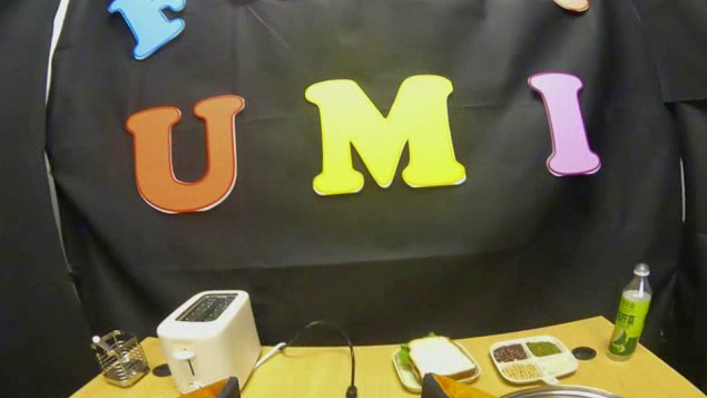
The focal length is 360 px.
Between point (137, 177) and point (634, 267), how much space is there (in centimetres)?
127.9

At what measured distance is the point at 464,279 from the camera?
0.785 metres

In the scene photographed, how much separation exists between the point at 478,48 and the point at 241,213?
2.413 ft

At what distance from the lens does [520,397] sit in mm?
372

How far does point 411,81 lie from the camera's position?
786 millimetres

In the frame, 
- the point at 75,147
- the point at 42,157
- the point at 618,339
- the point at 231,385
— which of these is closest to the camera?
the point at 231,385

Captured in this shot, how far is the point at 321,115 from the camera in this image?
2.561 ft

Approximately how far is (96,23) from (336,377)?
1.226m

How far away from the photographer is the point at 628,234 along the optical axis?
2.332 feet

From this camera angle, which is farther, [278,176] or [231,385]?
[278,176]

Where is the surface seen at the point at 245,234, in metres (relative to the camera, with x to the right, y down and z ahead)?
(-0.244, 0.089, 0.774)

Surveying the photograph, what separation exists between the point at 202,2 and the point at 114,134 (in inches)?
17.98

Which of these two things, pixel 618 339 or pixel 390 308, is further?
pixel 390 308

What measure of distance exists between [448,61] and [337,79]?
0.896ft

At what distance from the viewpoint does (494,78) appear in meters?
0.784

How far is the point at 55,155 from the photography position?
0.722 meters

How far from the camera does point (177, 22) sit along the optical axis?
0.749 metres

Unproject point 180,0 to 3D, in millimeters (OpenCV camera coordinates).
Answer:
(-455, -629, 746)

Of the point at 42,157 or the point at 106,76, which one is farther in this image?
the point at 106,76

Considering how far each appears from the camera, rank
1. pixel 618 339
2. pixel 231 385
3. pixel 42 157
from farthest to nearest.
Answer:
1. pixel 42 157
2. pixel 618 339
3. pixel 231 385

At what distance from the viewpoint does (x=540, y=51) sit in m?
0.774

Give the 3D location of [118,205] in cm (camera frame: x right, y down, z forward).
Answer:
(-57.9, 0.7, 74.4)

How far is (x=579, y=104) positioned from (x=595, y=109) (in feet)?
0.162
